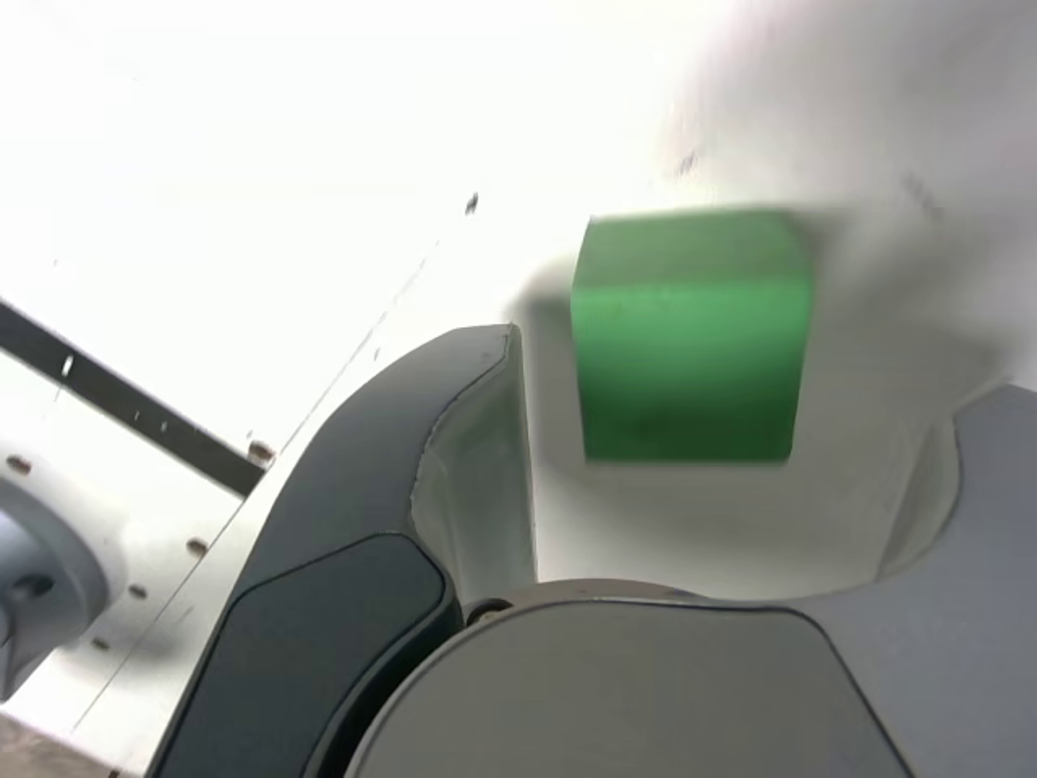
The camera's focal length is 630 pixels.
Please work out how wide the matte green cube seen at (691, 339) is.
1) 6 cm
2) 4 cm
2)

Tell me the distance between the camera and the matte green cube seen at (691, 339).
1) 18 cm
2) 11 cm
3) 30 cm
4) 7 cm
2)

